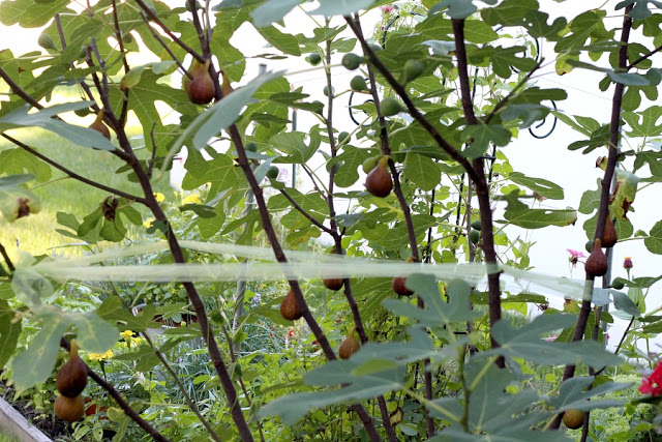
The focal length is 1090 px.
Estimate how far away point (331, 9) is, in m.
1.193
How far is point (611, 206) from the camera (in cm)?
202.0
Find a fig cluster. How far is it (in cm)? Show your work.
Position in the image: (70, 387)
Edges: (67, 421), (74, 341)
Span in the image = sqrt((74 - 67)^2 + (421 - 341)^2) = 80 px
Real span ≈ 11.7 cm
Depth = focal length * real span / span in the image = 1090 * 11.7 / 80 = 159.4 cm
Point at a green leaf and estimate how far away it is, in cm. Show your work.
Position in the image: (333, 396)
Edges: (258, 415), (402, 377)
Span in the image = sqrt((402 - 258)^2 + (415 - 377)^2) = 149 px
Real span ≈ 17.2 cm
Depth = focal length * real span / span in the image = 1090 * 17.2 / 149 = 125.8 cm
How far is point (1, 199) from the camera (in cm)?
138.8
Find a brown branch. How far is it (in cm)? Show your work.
Position in the image: (480, 183)
Edges: (455, 19), (502, 366)
Span in the image = sqrt((502 - 455)^2 + (366 - 19)^2) = 350 px
Real span ≈ 53.0 cm
Depth = focal length * real span / span in the image = 1090 * 53.0 / 350 = 165.1 cm
